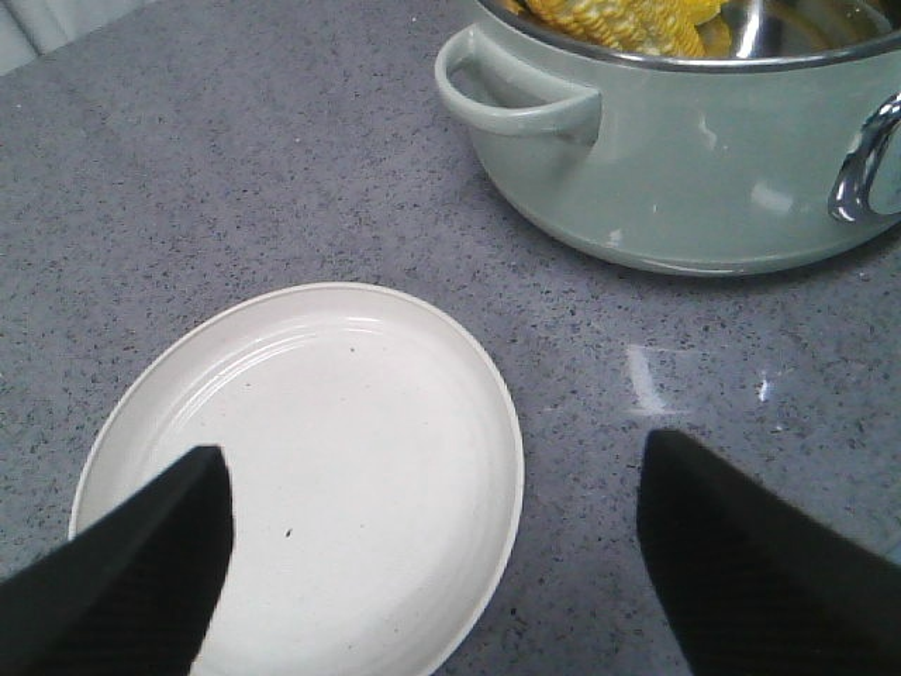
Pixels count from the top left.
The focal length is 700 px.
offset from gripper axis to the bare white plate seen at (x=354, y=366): Left: 1.4 in, down: 3.2 in.
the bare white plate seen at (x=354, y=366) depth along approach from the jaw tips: 8.2 in.
